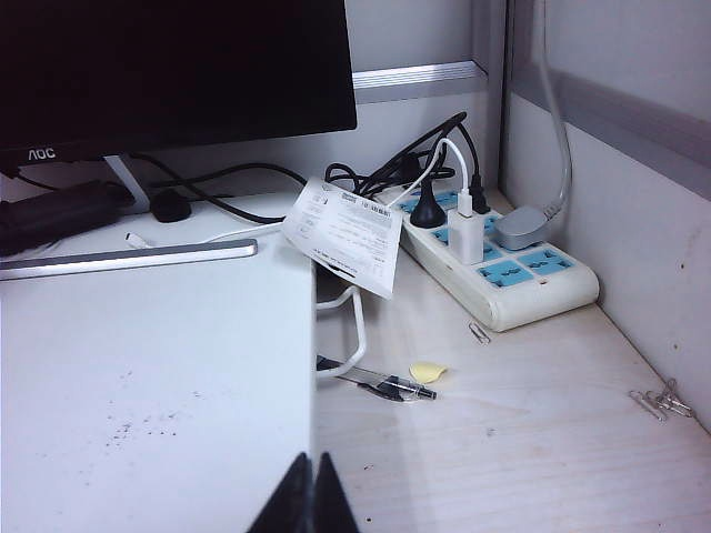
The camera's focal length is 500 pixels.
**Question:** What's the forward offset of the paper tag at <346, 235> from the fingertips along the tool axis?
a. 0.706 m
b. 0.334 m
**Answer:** b.

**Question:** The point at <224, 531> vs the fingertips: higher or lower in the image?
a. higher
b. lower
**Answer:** b.

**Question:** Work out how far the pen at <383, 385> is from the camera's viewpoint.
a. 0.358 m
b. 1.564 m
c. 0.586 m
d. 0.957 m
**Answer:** a.

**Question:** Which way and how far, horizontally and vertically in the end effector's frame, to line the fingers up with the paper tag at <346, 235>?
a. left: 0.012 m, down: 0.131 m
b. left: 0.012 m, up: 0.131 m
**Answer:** a.

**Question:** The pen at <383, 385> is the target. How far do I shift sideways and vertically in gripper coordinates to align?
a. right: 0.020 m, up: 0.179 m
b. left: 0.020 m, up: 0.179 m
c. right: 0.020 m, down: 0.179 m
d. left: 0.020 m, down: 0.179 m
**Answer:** c.

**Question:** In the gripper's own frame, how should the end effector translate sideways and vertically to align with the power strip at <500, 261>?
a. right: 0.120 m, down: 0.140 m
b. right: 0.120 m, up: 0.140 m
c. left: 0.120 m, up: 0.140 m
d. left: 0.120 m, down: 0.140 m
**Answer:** a.

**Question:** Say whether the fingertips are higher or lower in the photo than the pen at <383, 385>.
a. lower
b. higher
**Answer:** a.

